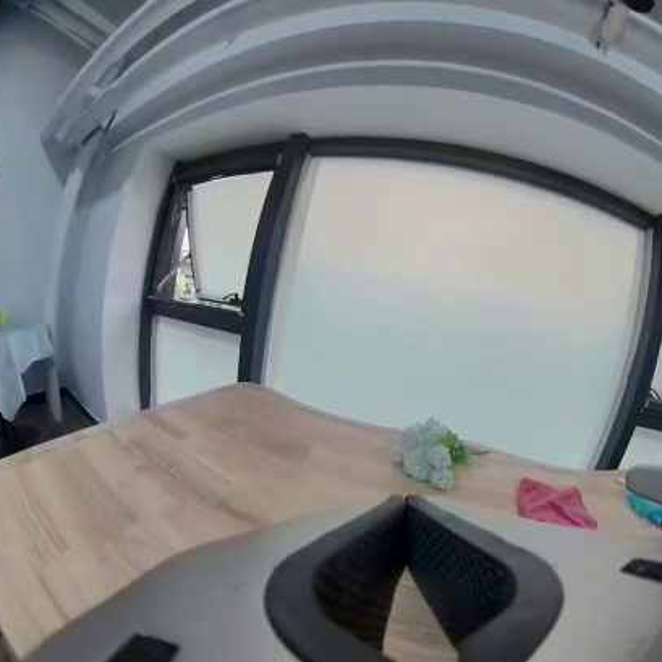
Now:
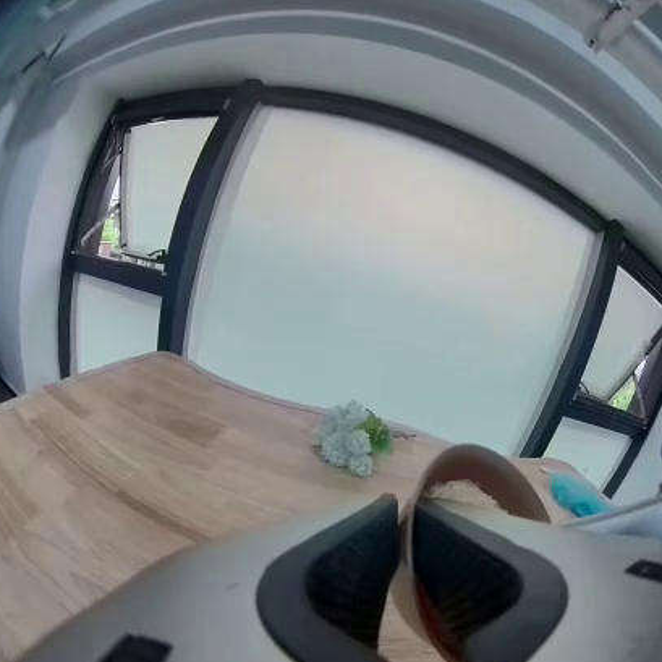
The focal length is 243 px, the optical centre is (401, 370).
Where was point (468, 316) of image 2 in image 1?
[529, 331]
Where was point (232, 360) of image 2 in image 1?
[307, 388]
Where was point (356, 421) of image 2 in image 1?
[436, 437]
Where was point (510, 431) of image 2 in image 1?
[584, 444]
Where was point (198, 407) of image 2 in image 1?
[287, 429]
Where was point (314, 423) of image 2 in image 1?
[394, 441]
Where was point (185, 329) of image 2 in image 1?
[262, 362]
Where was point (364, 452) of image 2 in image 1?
[445, 465]
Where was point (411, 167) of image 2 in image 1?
[456, 195]
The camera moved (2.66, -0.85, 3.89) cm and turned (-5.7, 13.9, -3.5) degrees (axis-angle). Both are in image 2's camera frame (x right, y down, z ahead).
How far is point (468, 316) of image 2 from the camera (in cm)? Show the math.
Match in image 1: (529, 331)
Lens distortion: too large to triangulate
Depth by eye ≈ 91.7 cm
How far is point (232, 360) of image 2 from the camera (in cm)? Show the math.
Match in image 1: (307, 388)
Lens distortion: too large to triangulate
Depth by eye ≈ 85.2 cm
